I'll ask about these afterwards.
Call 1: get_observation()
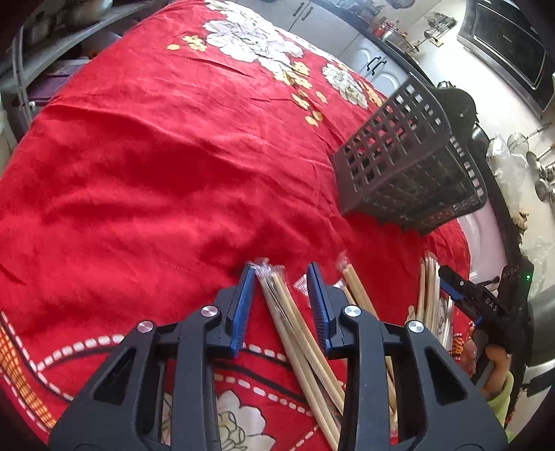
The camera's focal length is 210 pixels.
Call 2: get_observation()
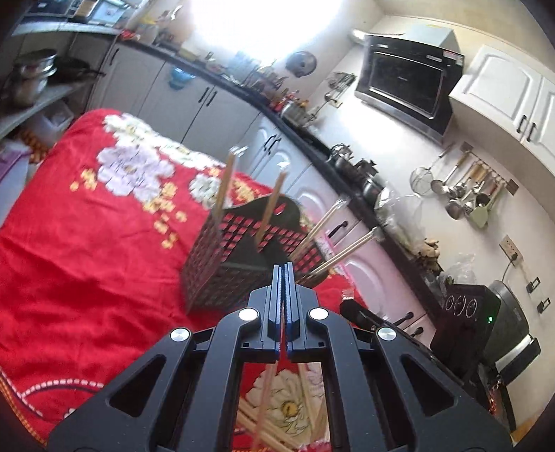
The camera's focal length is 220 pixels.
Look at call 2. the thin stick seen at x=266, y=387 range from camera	22 cm
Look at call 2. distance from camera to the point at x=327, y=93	180 cm
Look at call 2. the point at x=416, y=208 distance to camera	66 cm
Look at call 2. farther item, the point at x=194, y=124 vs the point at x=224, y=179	the point at x=194, y=124
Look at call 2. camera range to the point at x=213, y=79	119 cm
